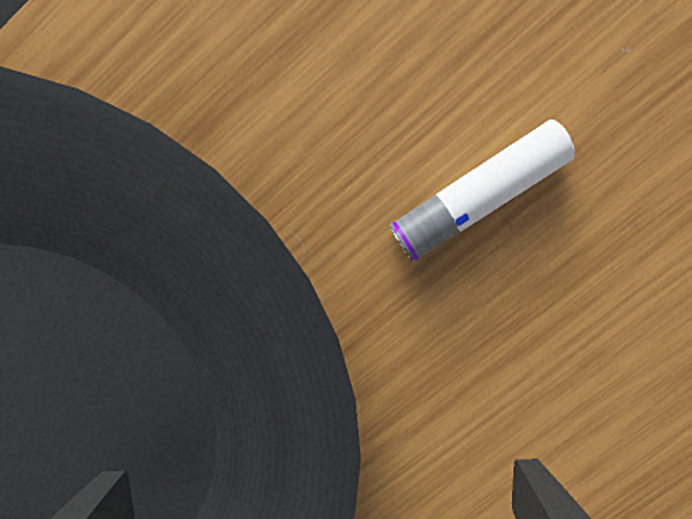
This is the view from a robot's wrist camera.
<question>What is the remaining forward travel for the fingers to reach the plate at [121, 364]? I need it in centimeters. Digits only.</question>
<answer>1</answer>
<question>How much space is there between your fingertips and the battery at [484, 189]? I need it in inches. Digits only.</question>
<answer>3</answer>
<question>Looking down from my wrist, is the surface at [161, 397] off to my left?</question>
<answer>Yes.</answer>
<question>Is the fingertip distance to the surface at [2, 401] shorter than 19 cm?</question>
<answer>Yes.</answer>
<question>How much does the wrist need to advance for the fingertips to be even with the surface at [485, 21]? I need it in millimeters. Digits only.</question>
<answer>16</answer>
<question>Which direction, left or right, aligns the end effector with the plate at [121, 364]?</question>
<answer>left</answer>
